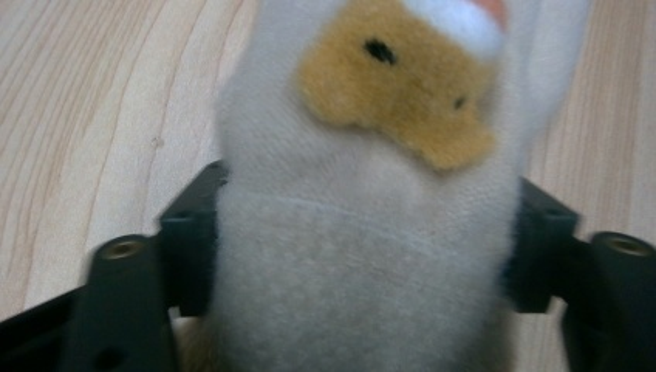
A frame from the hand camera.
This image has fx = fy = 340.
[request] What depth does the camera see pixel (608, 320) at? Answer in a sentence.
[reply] From where the picture was taken, pixel (608, 320) is about 54 mm away.
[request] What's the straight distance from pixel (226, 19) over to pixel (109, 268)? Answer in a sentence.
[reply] Measured in 3D, the distance from pixel (226, 19) to pixel (109, 268) is 99 mm.
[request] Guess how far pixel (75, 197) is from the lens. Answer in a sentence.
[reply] The camera sees pixel (75, 197) at a depth of 107 mm.
